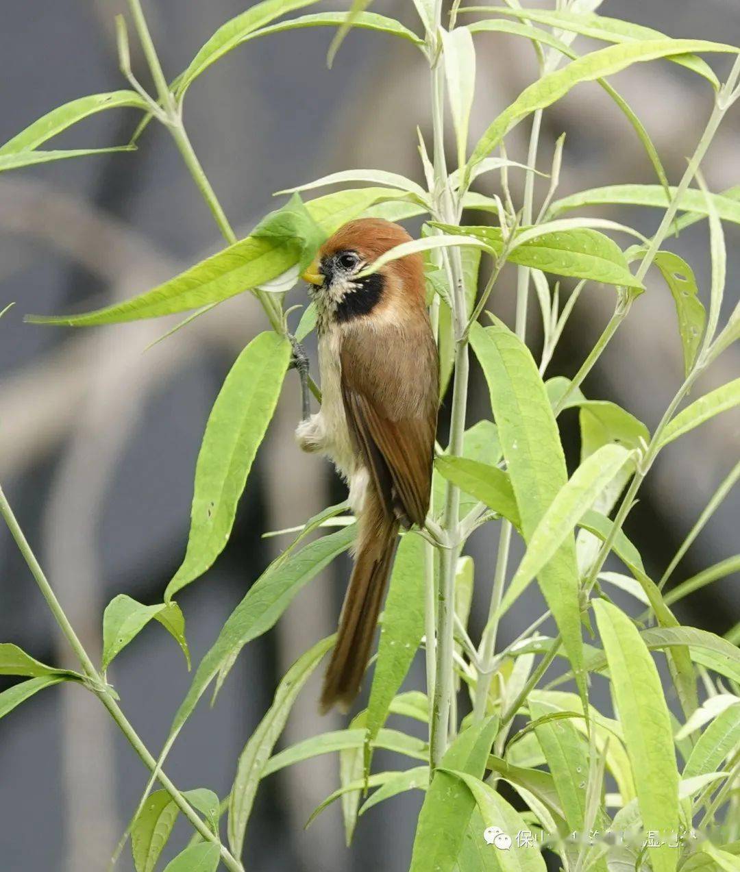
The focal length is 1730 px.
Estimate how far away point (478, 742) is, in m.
0.574
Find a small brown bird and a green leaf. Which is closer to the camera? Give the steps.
Small brown bird: pixel (373, 417), depth ≈ 72.5 cm
Green leaf: pixel (533, 466), depth ≈ 52.4 cm
Compare the depths: 52.4 < 72.5
Answer: green leaf
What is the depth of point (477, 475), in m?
0.539
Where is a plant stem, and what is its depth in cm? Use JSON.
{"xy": [508, 527], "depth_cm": 65.1}
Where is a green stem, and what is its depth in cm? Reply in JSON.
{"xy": [455, 431], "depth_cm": 56.2}
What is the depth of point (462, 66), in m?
0.541
